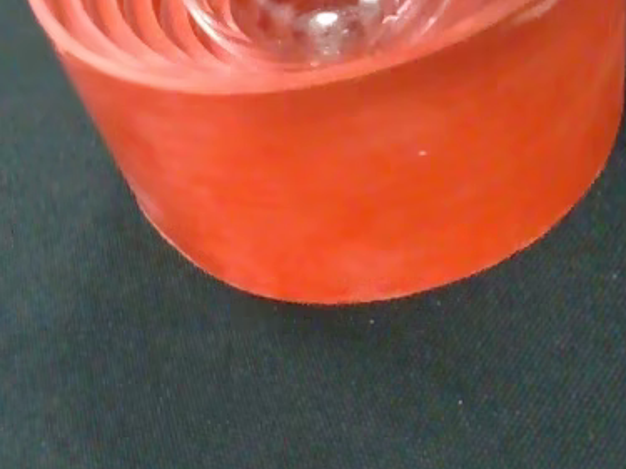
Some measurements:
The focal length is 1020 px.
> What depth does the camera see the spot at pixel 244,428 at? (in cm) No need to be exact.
around 16 cm
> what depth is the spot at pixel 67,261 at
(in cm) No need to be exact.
around 18 cm
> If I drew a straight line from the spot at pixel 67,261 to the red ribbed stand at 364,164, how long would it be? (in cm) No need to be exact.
around 7 cm
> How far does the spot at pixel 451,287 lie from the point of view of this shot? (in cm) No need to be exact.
around 16 cm
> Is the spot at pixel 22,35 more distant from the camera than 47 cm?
no
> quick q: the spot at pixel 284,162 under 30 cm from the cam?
yes
